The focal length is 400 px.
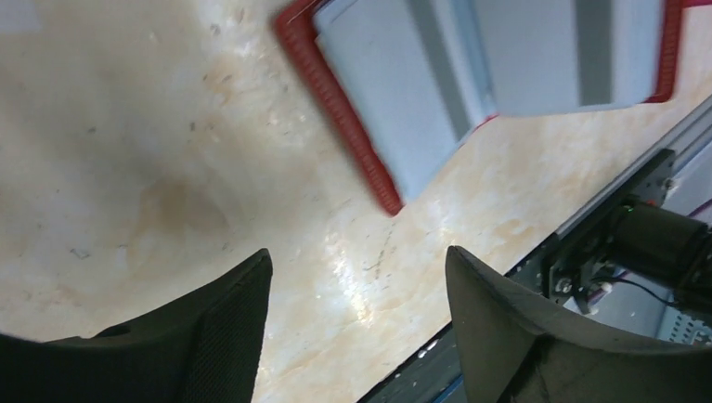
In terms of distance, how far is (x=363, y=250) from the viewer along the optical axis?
0.20 m

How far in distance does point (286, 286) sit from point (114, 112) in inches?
3.91

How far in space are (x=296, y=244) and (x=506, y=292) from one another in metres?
0.10

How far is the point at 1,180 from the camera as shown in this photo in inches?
4.35

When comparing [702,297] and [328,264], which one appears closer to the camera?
[328,264]

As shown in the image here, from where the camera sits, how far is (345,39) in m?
0.14

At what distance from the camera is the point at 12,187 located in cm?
11.2

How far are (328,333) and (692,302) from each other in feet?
0.91

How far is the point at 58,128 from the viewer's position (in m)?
0.11

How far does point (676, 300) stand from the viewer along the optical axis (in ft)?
1.01

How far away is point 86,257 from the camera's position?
13.0 centimetres

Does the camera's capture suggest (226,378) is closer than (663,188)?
Yes

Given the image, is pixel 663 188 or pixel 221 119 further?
pixel 663 188

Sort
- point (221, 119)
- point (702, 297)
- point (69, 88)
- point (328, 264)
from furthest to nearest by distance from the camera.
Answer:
point (702, 297), point (328, 264), point (221, 119), point (69, 88)

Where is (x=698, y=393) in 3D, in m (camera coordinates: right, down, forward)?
(0.040, 0.022, 0.045)

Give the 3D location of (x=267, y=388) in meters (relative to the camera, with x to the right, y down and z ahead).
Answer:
(-0.044, 0.094, 0.201)

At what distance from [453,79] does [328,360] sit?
0.523 ft

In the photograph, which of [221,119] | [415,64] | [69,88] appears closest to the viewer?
[69,88]

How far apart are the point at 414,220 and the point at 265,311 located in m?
0.10

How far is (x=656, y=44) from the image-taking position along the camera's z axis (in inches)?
6.22

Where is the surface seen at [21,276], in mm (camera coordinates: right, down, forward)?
(-102, 23, 122)

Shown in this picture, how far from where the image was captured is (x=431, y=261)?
23.9 cm

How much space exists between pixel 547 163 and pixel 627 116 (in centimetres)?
10.7
